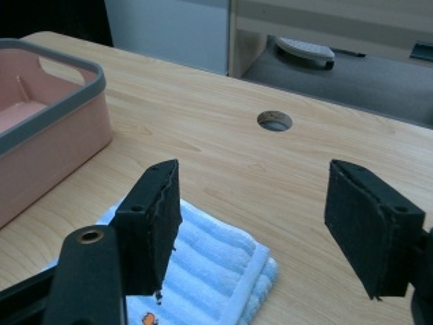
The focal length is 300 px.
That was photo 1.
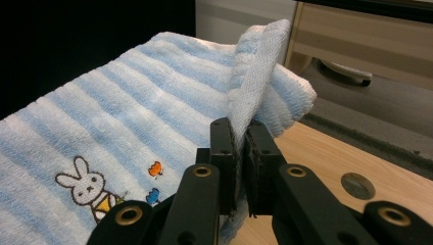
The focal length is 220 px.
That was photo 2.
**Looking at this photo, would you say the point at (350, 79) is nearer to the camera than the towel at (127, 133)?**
nope

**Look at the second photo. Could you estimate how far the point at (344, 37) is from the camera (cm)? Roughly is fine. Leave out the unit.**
115

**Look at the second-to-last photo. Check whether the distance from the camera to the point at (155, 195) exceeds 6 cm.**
yep

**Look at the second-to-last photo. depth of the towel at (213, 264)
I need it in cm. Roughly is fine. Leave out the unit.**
24

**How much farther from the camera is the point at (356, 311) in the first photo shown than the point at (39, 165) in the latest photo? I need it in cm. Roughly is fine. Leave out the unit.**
11

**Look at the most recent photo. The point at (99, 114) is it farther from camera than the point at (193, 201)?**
yep

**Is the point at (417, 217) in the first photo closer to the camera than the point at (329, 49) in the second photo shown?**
yep

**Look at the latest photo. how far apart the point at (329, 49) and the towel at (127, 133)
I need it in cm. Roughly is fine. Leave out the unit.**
135

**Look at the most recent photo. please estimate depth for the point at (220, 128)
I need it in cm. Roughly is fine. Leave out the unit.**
10

